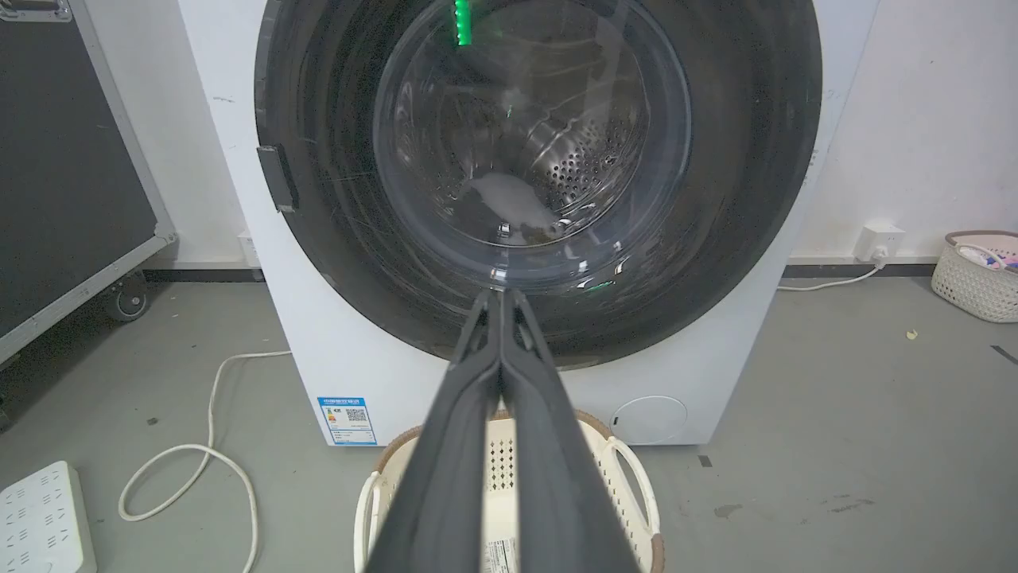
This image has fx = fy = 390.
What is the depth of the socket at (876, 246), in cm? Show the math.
True size ≈ 10.9 cm
Endpoints: (870, 262), (887, 224)
Size in the image = √((887 − 870)² + (262 − 224)²) = 42 px
Depth = focal length × true size / size in the image = 390 × 10.9 / 42 = 101.2 cm
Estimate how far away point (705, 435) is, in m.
0.597
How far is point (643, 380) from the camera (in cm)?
53.2
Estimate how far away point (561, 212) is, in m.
0.449
